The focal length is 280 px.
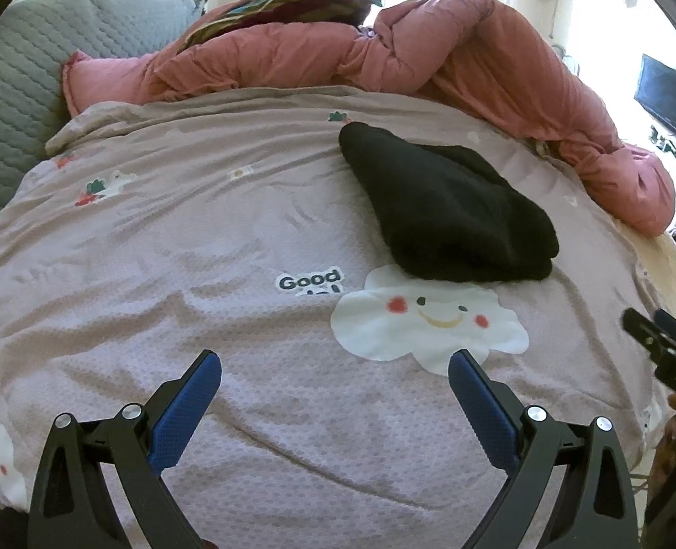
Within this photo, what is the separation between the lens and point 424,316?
0.627 feet

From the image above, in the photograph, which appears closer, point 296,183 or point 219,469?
point 219,469

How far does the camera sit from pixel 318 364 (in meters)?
0.161

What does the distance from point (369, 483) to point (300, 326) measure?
10.4 centimetres

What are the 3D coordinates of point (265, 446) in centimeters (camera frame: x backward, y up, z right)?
(-12.2, -8.8, -3.7)

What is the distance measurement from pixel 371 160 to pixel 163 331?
0.775 feet

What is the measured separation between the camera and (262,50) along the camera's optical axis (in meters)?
0.444

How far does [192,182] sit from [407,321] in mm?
297

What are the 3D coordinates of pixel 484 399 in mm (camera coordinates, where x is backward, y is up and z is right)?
(-76, -40, 47)

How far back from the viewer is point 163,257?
8.30 inches

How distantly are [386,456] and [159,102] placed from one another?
2.347 ft

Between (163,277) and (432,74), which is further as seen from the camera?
(432,74)

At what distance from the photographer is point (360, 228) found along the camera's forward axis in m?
0.262

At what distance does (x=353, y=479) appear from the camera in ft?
0.374

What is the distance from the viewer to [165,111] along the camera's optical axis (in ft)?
1.473

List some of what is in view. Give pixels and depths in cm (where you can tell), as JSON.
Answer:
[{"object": "black garment", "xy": [448, 210], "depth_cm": 20.2}, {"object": "dark screen", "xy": [667, 96]}, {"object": "mauve printed bedsheet", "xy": [197, 260], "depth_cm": 21.3}, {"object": "bunched pink duvet", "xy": [379, 45], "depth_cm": 47.2}]

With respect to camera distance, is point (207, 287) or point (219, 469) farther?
point (207, 287)

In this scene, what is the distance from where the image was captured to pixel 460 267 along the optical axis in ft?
0.705
